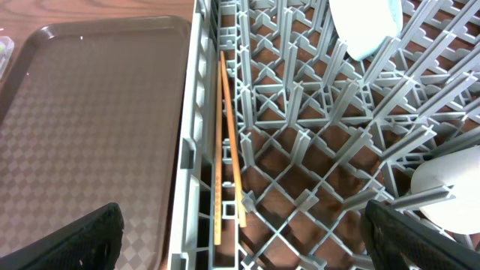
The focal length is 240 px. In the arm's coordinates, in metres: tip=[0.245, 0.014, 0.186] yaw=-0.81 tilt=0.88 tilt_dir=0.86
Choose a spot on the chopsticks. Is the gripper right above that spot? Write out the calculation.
Chopsticks: pixel (219, 142)
Spot straight below the gripper: (257, 240)
Gap right in the picture ≈ -0.044 m
Gap up in the picture ≈ 0.109 m
Picture right, in the arm's axes = (cos(yaw), sin(yaw)) = (cos(-0.81), sin(-0.81)) = (0.689, -0.724)
Picture up, in the arm's axes = (-sin(yaw), cos(yaw)) = (0.724, 0.689)
Move = gap right × picture right + gap up × picture up = -0.044 × (0.689, -0.724) + 0.109 × (0.724, 0.689) = (0.049, 0.107) m
Goal = tip + move = (0.245, 0.014) + (0.049, 0.107) = (0.294, 0.121) m
Length of the move = √(0.049² + 0.107²) = 0.118 m
Lined up (within 0.02 m)? 0.118 ≥ 0.02, so no
